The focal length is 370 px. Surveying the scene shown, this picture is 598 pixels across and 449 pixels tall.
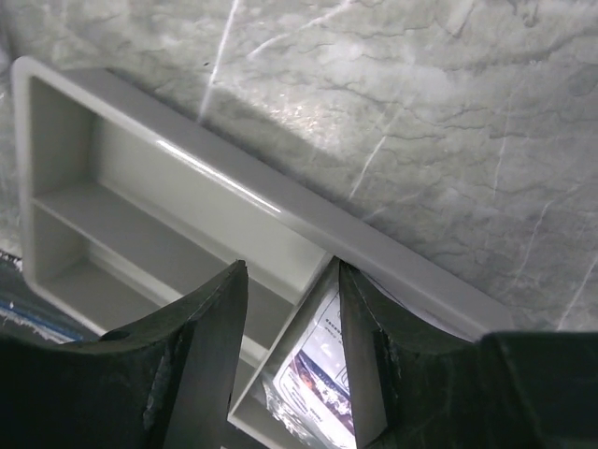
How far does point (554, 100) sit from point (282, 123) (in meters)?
0.098

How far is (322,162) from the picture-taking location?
0.157 metres

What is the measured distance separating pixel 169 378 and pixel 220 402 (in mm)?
41

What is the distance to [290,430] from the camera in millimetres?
203

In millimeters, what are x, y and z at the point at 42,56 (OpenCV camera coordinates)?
(-132, -83, 182)

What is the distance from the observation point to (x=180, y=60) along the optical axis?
0.517 feet

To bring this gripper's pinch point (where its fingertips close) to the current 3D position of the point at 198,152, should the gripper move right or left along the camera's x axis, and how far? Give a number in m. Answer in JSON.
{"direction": "left", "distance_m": 0.036}

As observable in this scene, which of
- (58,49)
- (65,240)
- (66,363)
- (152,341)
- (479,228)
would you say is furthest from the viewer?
(65,240)

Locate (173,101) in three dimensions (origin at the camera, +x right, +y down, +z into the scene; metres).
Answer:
(-0.061, -0.056, 0.168)

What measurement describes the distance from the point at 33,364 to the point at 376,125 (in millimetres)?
130

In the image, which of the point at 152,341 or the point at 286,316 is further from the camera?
the point at 286,316

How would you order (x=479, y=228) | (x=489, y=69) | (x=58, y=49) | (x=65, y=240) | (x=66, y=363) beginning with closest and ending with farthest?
1. (x=66, y=363)
2. (x=489, y=69)
3. (x=479, y=228)
4. (x=58, y=49)
5. (x=65, y=240)

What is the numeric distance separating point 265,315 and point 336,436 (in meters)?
0.067

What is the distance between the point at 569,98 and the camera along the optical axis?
0.118m

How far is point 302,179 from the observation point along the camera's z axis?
0.164m

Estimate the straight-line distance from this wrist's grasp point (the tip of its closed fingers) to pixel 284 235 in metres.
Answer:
0.032

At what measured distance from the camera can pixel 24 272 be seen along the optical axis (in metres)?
0.213

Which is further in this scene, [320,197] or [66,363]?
[320,197]

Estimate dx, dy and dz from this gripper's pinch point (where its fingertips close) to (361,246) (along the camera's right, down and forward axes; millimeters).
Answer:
(26, -10, -12)

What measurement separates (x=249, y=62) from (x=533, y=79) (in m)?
0.103

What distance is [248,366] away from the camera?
0.221m

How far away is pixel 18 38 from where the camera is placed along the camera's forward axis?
0.182m

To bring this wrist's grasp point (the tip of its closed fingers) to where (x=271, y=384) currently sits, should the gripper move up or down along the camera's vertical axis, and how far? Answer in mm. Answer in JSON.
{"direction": "down", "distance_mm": 68}

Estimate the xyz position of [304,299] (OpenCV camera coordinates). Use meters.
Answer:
(-0.001, 0.034, 0.163)

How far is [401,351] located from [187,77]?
14.7 cm

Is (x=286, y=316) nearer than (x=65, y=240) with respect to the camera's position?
Yes

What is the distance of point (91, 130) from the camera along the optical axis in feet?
0.610
